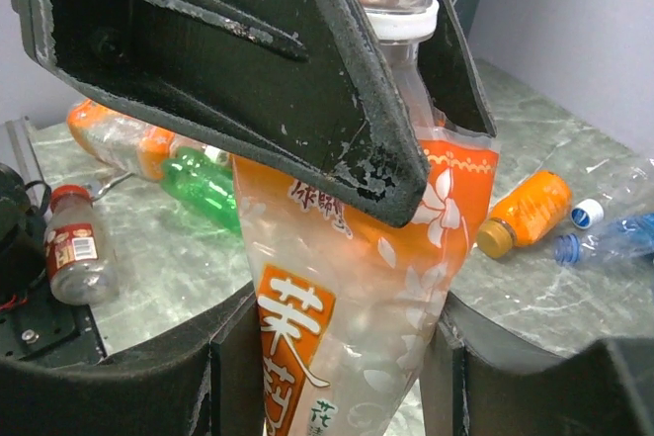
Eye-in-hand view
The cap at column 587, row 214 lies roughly 43.6 centimeters from the fingertips.
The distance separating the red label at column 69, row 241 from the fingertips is 38.8 centimeters.
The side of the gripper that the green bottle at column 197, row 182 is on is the left.
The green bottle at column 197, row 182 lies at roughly 47.7 centimeters from the camera.
